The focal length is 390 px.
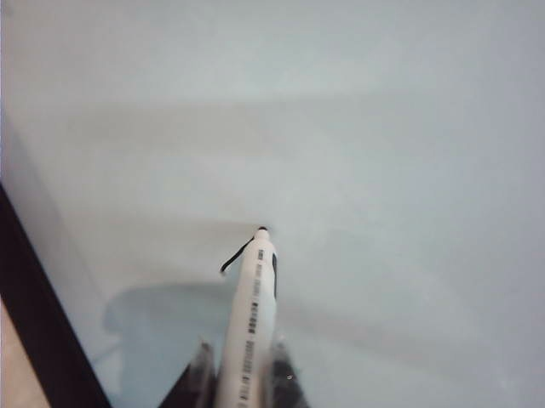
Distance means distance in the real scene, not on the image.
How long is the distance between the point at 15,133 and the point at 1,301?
159mm

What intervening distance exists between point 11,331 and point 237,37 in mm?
292

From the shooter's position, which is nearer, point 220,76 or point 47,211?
point 220,76

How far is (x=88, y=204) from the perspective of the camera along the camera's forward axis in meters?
0.315

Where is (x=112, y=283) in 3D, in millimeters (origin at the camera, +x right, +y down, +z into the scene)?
(-125, 61, 295)

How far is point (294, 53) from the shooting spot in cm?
23.9

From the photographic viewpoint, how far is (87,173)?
0.319m

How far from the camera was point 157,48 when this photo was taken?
29.5 centimetres

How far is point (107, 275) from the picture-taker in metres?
0.298

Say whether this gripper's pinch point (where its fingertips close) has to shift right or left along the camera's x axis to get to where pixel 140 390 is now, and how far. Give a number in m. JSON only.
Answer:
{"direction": "left", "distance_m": 0.089}

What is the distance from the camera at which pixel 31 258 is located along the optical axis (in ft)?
1.176

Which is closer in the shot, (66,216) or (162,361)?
(162,361)

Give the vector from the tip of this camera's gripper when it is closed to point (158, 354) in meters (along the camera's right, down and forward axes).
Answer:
(-0.073, 0.068, 0.173)

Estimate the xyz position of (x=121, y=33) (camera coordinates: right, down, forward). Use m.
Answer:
(-0.125, -0.136, 0.313)

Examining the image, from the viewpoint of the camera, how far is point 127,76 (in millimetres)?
309

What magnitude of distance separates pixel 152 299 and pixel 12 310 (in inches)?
5.53

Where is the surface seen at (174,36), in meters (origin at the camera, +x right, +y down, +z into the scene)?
(-0.076, -0.123, 0.287)

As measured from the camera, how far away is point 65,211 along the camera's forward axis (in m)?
0.333

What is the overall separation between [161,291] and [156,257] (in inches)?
0.92

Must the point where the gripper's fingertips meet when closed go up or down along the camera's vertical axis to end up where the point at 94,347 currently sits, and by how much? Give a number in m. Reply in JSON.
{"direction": "down", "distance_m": 0.076}

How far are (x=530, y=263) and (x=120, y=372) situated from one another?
27.5 centimetres

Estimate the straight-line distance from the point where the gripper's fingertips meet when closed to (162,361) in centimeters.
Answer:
19.9

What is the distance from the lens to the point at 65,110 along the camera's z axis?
341 mm

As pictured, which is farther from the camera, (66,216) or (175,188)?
(66,216)

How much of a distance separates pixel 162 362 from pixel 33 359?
0.118m
